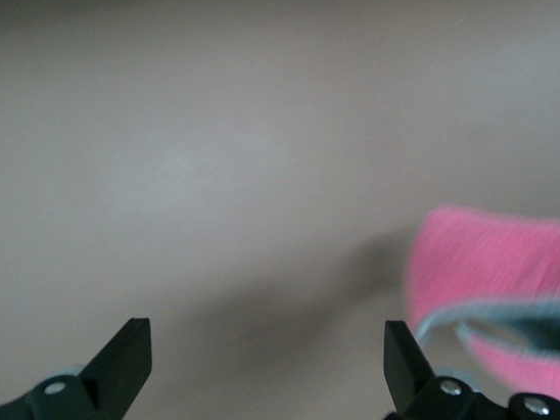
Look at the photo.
Input: What is the forward (approach-axis) distance from the jaw tips to the pink cloth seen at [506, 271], in meters?
Output: The approach-axis offset between the TCP and the pink cloth is 0.068 meters.
Input: What lateral offset separates the pink cloth from the gripper's fingertips, in meters?
Output: Measured sideways from the fingers, the position of the pink cloth is 0.135 meters to the right.
Input: From the wrist camera's point of view, how high or low is the pink cloth relative to the gripper's aim, in meters?
Output: The up/down move of the end effector in its own frame that lines it up with the pink cloth is 0.002 meters up.
